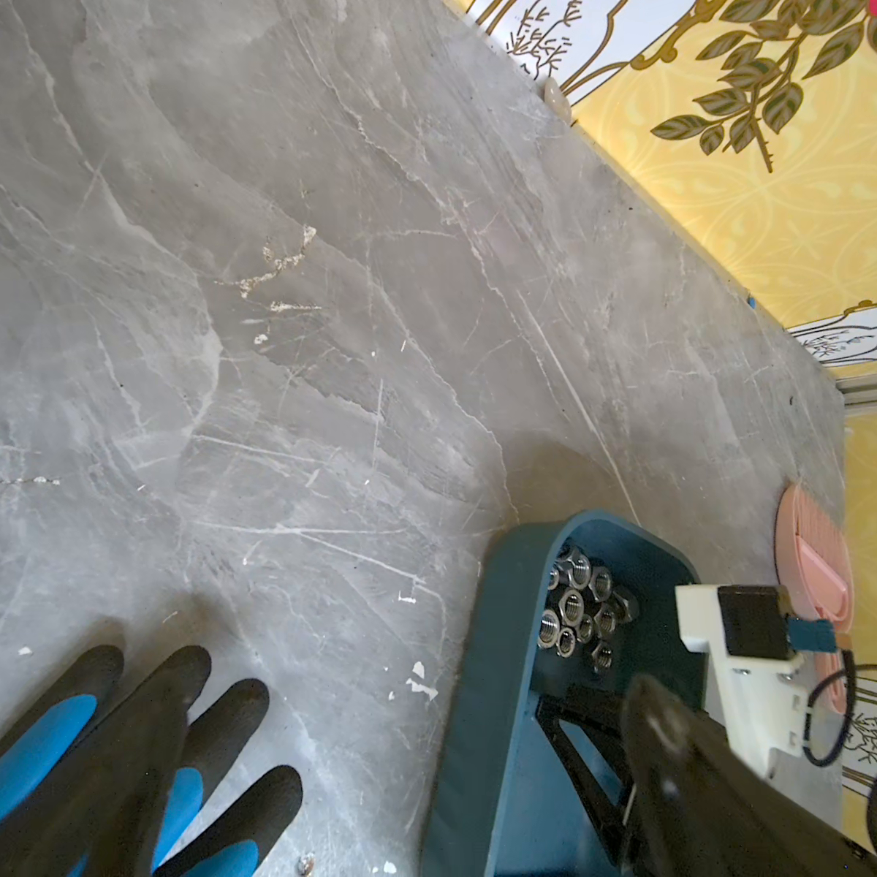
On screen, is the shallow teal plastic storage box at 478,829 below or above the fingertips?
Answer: below
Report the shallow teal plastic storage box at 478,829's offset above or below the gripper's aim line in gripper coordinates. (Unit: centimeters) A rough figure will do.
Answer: 18 centimeters down
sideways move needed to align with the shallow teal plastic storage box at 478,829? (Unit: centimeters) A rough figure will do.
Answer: 4 centimeters right
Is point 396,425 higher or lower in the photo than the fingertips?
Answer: higher
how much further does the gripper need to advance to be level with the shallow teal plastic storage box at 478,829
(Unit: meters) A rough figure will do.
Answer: 0.07 meters
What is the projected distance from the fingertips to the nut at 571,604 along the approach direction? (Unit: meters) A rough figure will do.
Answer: 0.19 meters
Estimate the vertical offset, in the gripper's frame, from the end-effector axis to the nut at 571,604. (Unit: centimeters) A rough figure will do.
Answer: 18 centimeters down
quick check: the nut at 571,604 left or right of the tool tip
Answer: right
